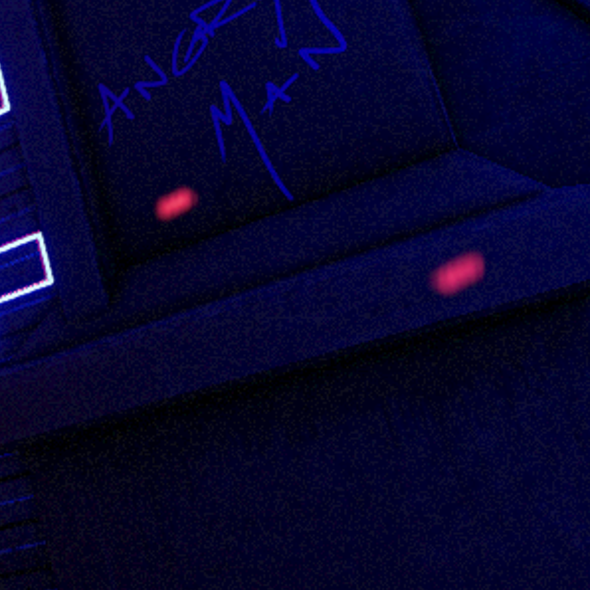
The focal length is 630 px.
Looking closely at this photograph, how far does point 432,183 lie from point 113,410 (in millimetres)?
2432

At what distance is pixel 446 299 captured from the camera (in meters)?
3.35

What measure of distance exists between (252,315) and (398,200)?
1.14 m

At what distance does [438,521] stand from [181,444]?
1661 millimetres

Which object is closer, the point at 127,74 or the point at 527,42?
the point at 127,74

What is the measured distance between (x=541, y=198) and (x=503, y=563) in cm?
200

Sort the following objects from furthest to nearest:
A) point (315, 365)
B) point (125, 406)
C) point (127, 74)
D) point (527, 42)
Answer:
point (527, 42) > point (127, 74) > point (125, 406) > point (315, 365)

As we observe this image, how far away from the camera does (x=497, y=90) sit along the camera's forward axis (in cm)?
615

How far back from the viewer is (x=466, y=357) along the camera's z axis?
142 inches

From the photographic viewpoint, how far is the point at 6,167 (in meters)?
5.01

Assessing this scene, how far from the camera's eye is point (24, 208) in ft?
16.3

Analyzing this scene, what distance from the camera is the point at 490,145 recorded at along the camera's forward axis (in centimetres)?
622

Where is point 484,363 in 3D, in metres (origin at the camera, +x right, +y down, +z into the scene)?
(1.06, 0.37, 3.59)

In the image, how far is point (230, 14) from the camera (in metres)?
4.38

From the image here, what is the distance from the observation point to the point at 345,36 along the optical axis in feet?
13.6

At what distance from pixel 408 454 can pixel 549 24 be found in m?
4.57

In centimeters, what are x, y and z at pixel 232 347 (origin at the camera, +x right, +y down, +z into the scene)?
(-37, 29, 376)

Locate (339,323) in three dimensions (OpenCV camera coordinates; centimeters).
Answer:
(25, 15, 355)

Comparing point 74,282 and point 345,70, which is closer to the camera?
point 345,70

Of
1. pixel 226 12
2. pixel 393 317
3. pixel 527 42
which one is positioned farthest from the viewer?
pixel 527 42

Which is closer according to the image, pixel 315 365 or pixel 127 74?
pixel 315 365

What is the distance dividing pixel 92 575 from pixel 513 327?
10.7 ft

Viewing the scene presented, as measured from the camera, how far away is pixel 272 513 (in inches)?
160
